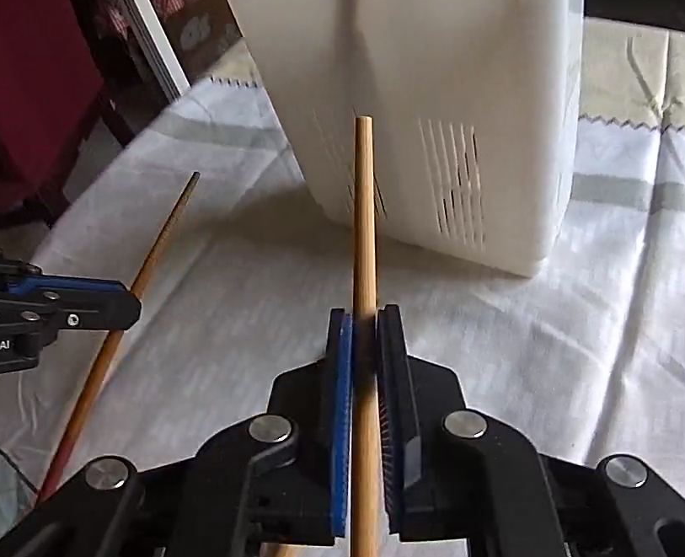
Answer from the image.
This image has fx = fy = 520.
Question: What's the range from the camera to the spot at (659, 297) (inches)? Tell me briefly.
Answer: The camera sees the spot at (659, 297) at a depth of 8.7 inches.

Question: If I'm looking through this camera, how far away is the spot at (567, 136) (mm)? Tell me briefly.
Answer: Measured from the camera, the spot at (567, 136) is 190 millimeters away.

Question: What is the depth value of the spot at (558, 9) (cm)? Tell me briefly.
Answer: From the viewpoint of this photo, the spot at (558, 9) is 12.9 centimeters away.

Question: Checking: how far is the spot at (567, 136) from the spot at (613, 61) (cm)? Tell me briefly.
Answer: A string stretched from the spot at (567, 136) to the spot at (613, 61) would measure 20.4 centimeters.

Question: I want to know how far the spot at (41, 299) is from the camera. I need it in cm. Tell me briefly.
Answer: The distance from the camera to the spot at (41, 299) is 18.0 centimeters.

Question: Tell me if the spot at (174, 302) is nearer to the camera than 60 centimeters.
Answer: Yes

